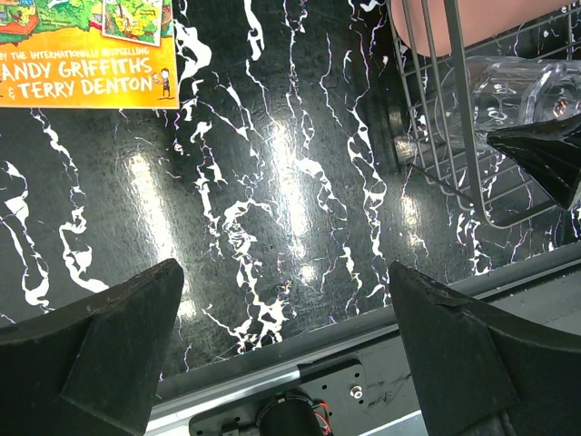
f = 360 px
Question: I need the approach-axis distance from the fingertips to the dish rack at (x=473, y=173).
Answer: approx. 10.9 centimeters

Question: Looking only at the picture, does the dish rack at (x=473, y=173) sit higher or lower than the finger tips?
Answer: higher

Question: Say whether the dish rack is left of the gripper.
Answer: no

